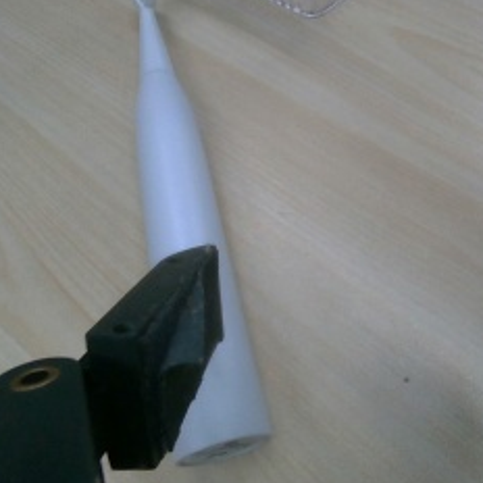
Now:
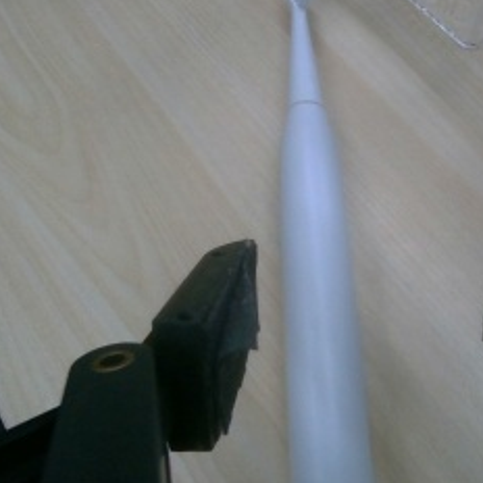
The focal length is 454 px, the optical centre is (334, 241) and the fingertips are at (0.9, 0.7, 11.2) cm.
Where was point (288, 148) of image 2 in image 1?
[140, 117]
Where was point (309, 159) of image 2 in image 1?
[162, 118]
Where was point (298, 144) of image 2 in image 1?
[150, 111]
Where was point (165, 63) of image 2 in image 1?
[25, 80]
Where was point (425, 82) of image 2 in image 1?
[277, 49]
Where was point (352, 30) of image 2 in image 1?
[203, 22]
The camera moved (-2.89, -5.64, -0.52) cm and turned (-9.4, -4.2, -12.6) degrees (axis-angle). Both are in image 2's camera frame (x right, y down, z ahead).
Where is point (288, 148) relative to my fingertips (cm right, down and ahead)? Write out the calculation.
Match in image 1: (140, 117)
Lens distortion: small
Without the rotation = (140, 117) rotated by (9.4, 4.2, 12.6) degrees = (207, -1)
Disparity in y = -1 - 148 = -149 px
Pixels from centre = -1 - 241 = -242 px
Depth = (focal length · move down - pixels from centre · move ahead) / disparity = (454 · (-5.64) - (-242) · (-0.52)) / (-149) = (-2560.56 - 125.84) / (-149) = -2686.4 / (-149) = 18.0 cm
Right of the camera = (x - centre x) · depth / focal length = (288 - 334) · 18.0 / 454 = -1.8 cm
Down from the camera = (y - centre y) · depth / focal length = (148 - 241) · 18.0 / 454 = -3.7 cm
Offset = (right, down, depth) - fingertips = (-1.8, -3.7, 18.0) - (0.9, 0.7, 11.2) = (-2.7, -4.4, 6.8) cm
Between the fingers? no
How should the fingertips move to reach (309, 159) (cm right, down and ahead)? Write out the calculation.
Match in image 1: (162, 118)
Lens distortion: small
Without the rotation = (162, 118) rotated by (9.4, 4.2, 12.6) degrees = (229, 5)
Disparity in y = 5 - 159 = -154 px
Pixels from centre = 5 - 241 = -236 px
Depth = (focal length · move down - pixels from centre · move ahead) / disparity = (454 · (-5.64) - (-236) · (-0.52)) / (-154) = (-2560.56 - 122.72) / (-154) = -2683.28 / (-154) = 17.4 cm
Right of the camera = (x - centre x) · depth / focal length = (309 - 334) · 17.4 / 454 = -1.0 cm
Down from the camera = (y - centre y) · depth / focal length = (159 - 241) · 17.4 / 454 = -3.1 cm
Offset = (right, down, depth) - fingertips = (-1.0, -3.1, 17.4) - (0.9, 0.7, 11.2) = (-1.9, -3.8, 6.2) cm
Between the fingers? no
